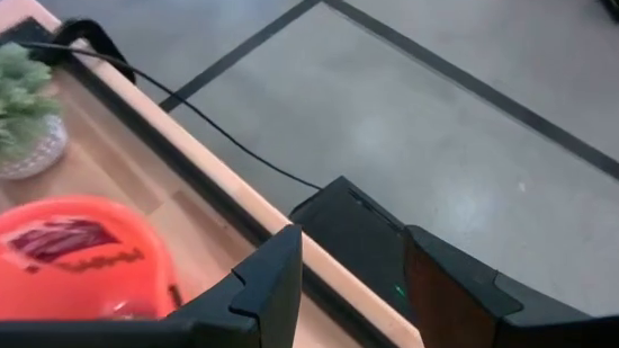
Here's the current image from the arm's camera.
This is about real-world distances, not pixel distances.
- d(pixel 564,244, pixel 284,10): 155 centimetres
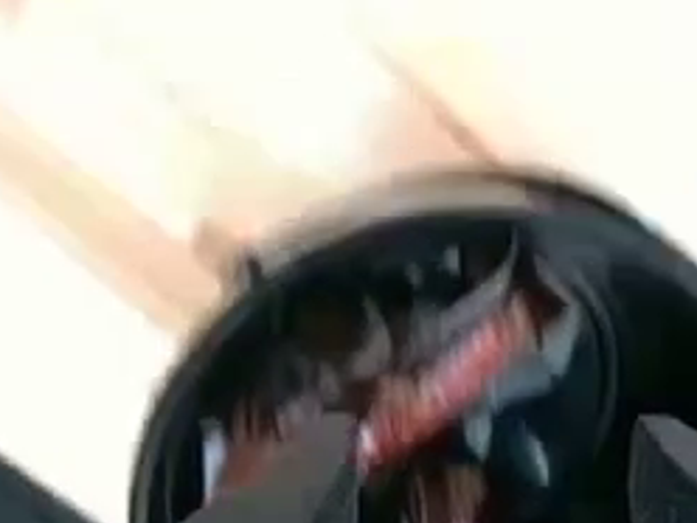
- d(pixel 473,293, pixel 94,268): 12 centimetres
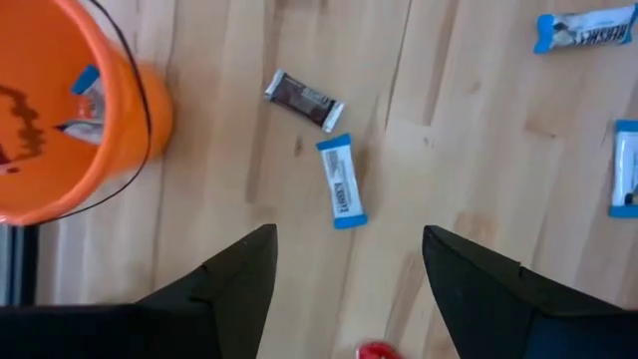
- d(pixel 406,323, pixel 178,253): 26 centimetres
